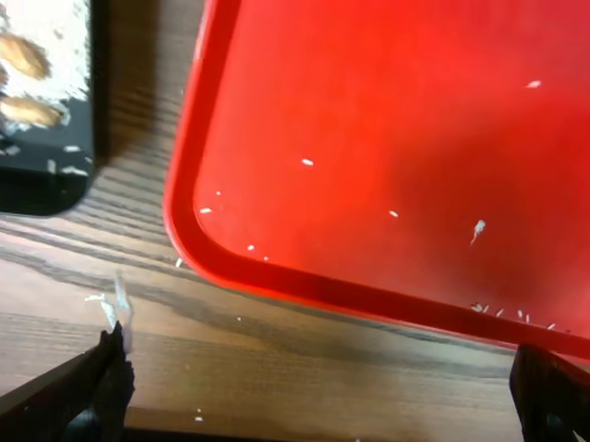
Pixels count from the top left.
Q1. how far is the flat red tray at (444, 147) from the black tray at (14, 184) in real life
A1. 234 millimetres

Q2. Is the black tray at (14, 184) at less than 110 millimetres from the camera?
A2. No

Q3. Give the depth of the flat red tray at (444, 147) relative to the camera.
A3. 230 millimetres

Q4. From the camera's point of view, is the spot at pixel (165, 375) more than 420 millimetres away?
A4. No

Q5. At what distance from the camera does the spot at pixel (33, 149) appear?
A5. 218 millimetres

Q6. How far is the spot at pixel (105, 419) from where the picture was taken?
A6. 89 millimetres

